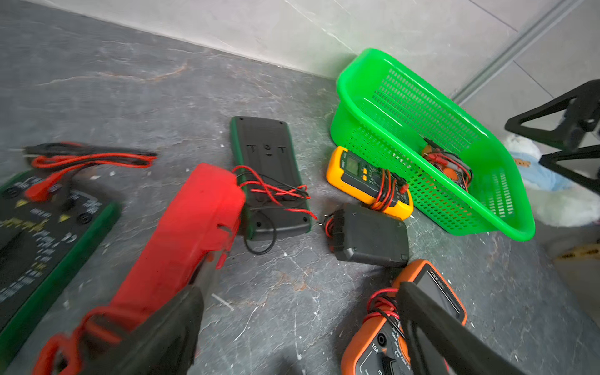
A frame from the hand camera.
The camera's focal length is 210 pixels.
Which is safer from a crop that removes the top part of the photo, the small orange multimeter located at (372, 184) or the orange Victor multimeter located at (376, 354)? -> The orange Victor multimeter
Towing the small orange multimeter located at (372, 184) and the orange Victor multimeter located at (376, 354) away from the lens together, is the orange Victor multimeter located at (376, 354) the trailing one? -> Yes
